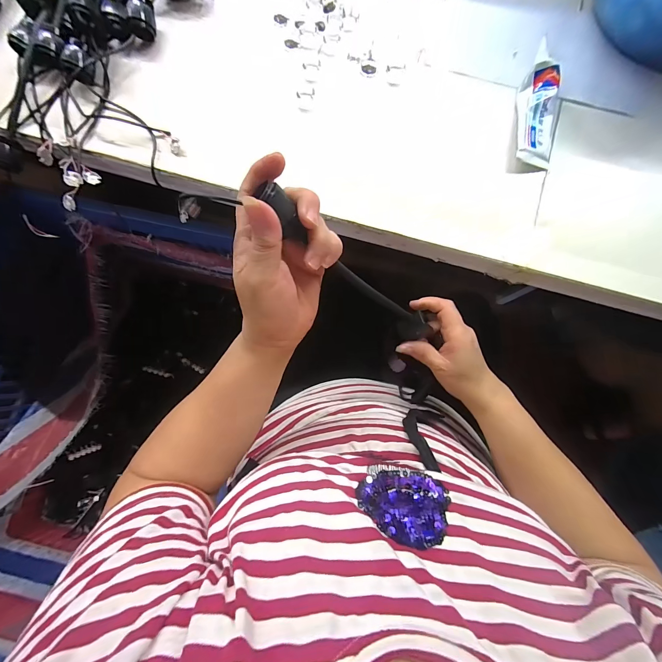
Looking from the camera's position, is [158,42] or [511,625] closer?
[511,625]

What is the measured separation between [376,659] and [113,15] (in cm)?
60.4

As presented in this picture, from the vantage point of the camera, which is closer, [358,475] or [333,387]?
[358,475]

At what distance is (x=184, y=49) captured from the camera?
0.345 meters

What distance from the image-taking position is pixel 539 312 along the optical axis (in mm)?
1042

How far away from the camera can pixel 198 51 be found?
34.5 cm

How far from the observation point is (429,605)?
0.554 feet

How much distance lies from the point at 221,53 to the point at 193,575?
1.625 ft

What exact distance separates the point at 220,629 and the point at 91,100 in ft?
1.629

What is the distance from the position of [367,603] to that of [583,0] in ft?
2.019

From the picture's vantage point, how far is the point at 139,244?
2.103 feet

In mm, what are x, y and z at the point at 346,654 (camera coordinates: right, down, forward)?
(7, 154, 141)

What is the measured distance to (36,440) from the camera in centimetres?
72.4

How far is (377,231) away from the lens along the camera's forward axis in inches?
11.92

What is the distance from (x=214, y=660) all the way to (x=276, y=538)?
0.190 feet

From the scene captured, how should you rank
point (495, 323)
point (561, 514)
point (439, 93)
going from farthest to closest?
point (495, 323)
point (439, 93)
point (561, 514)

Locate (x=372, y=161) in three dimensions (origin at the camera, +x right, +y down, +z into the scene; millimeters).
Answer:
(48, -198, 345)

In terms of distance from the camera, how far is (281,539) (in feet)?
0.589

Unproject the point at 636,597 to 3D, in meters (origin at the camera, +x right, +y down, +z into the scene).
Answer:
(0.190, 0.166, 0.184)

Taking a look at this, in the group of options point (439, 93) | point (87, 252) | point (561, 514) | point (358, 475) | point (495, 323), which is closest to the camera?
point (358, 475)

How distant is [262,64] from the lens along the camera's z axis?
13.34 inches

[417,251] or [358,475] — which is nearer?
[358,475]

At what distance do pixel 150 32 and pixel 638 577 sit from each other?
2.278 feet
